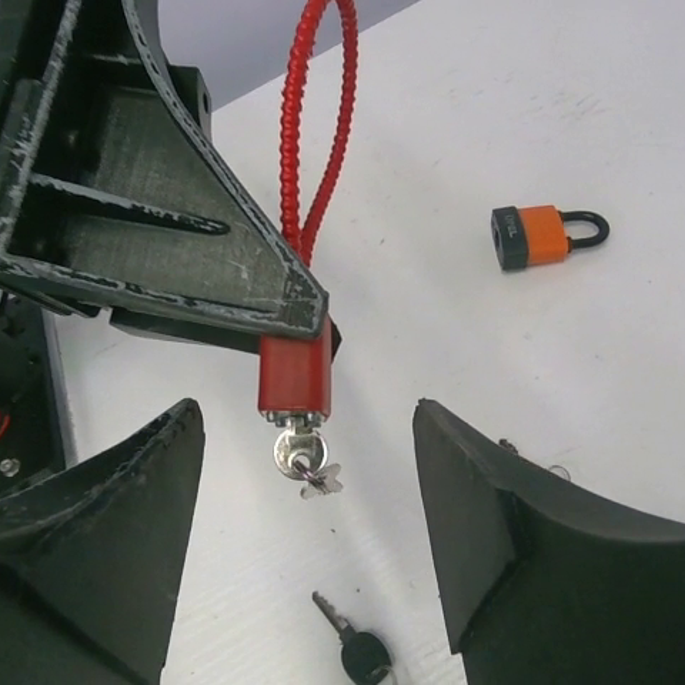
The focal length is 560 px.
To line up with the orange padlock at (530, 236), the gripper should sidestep right.
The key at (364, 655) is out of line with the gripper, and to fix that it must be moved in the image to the left.
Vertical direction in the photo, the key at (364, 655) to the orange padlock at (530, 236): up.
